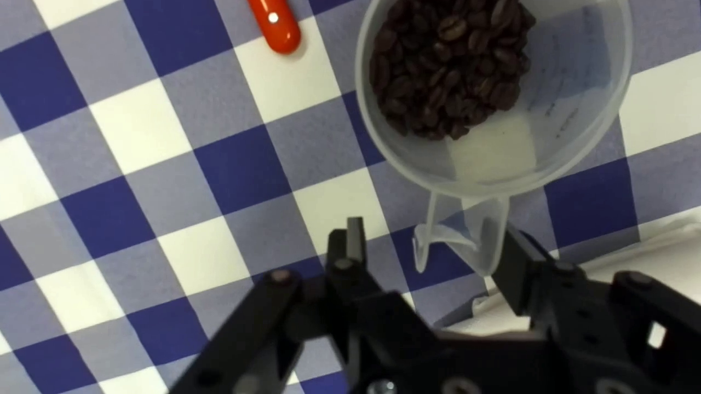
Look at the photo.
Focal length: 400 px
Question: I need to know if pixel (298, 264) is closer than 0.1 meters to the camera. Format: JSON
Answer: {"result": false}

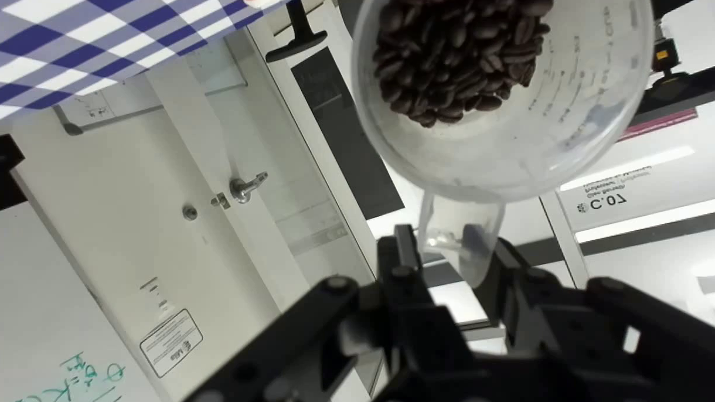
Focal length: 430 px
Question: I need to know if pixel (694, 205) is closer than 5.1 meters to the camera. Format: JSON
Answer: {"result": true}

